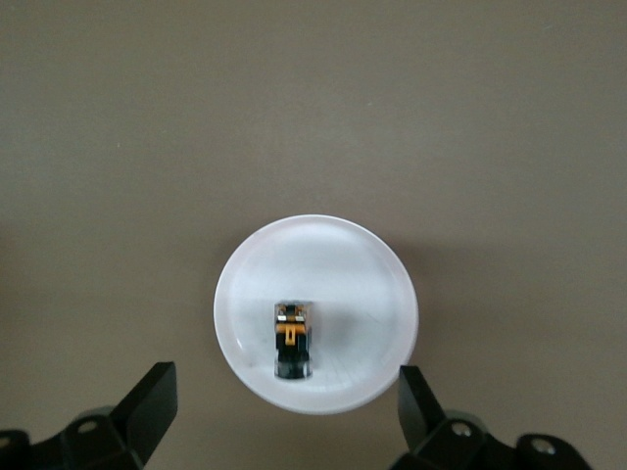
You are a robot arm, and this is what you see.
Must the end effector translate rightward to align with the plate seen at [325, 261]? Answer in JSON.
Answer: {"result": true}
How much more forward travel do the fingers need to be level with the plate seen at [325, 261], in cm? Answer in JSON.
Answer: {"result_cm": 19.1}
